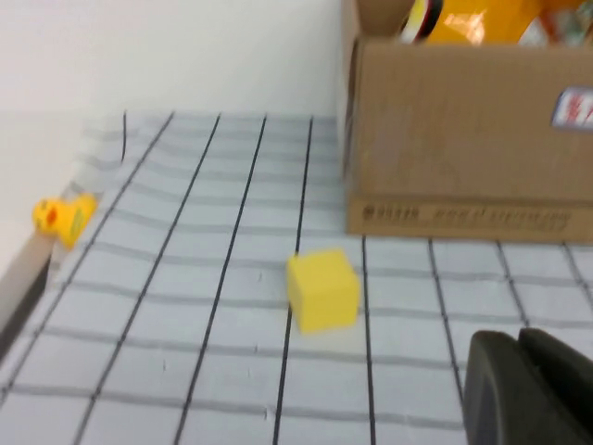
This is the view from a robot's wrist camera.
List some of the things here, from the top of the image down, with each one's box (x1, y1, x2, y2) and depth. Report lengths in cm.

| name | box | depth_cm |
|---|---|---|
| brown cardboard box | [338, 0, 593, 242] | 36.4 |
| orange plastic bag | [400, 0, 549, 45] | 40.5 |
| yellow plastic toy | [32, 194, 97, 249] | 43.8 |
| yellow cube | [287, 249, 360, 334] | 32.7 |

